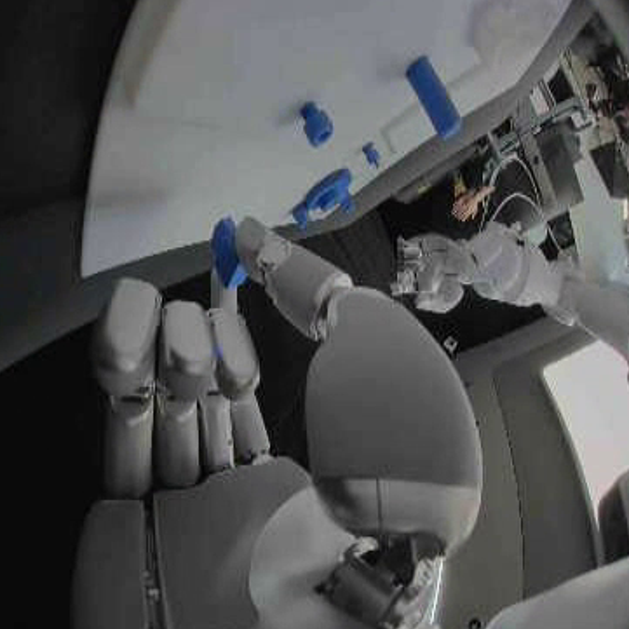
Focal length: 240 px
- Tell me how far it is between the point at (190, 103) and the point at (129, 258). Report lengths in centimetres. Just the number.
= 12.2
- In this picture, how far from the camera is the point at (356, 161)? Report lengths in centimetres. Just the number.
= 24.9
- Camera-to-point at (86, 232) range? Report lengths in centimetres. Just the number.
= 7.9
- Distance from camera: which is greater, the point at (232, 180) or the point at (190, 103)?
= point at (232, 180)
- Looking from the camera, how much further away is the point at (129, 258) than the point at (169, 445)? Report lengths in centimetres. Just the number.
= 6.0
